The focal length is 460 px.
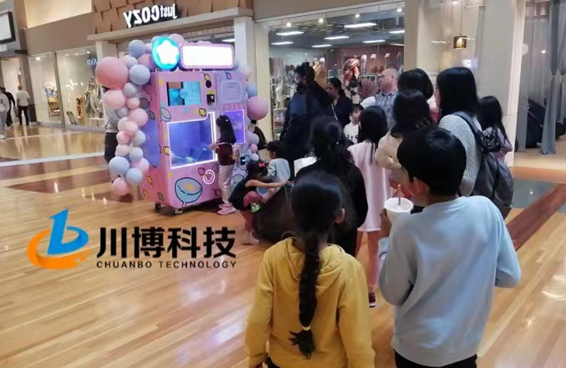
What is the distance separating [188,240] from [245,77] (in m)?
2.31

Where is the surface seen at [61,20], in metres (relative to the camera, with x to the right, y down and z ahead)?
(-7.35, -5.43, 15.38)

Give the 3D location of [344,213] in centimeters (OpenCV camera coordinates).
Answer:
(19, 9, 145)

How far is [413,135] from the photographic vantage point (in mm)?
1323

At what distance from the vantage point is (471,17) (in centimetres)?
748

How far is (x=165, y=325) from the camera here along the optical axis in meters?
2.84

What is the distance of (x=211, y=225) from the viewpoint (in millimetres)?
4852

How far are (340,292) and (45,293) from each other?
9.21 ft

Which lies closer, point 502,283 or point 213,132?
point 502,283

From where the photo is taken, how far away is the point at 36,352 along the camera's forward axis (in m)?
2.60

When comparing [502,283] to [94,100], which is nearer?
[502,283]

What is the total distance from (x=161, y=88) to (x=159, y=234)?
5.25ft

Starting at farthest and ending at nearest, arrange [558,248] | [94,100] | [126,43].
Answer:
[94,100] > [126,43] > [558,248]

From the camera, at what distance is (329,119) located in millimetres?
2250

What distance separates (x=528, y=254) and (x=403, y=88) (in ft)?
6.67

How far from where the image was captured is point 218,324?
111 inches

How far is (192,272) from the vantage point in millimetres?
3680

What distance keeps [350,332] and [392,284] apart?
186 millimetres

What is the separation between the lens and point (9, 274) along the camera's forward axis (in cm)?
372

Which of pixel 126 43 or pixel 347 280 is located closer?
pixel 347 280

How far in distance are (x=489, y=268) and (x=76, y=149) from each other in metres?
11.3

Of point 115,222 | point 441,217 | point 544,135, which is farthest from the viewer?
point 544,135

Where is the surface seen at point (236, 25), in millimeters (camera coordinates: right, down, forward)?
(-944, -3248, 9469)
